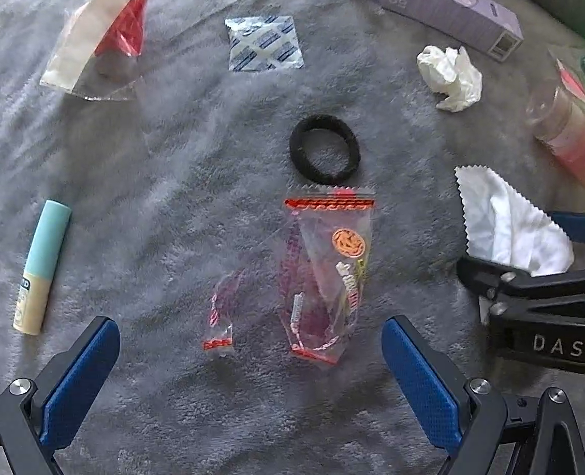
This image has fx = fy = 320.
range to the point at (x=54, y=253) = 125 millimeters
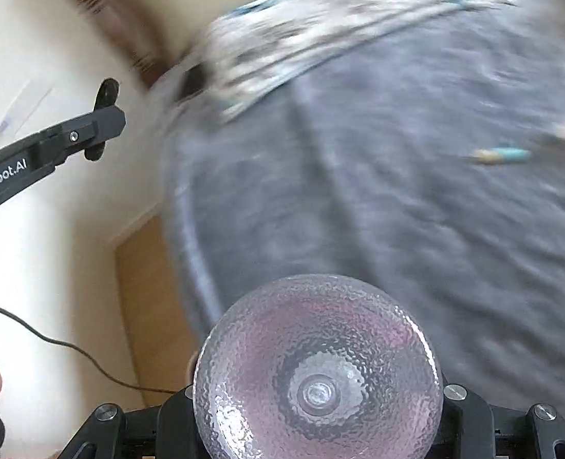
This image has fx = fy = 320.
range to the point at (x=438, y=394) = 62 millimeters
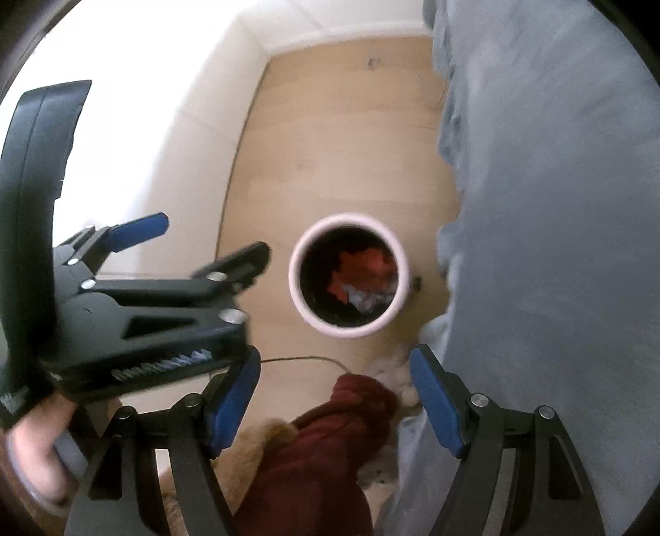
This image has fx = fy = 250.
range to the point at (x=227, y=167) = 705 millimeters
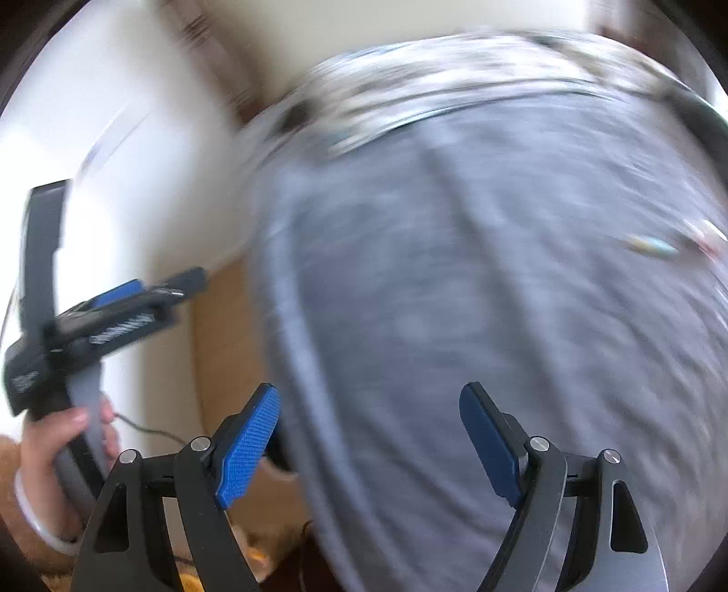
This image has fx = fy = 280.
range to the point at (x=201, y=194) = 815 millimeters
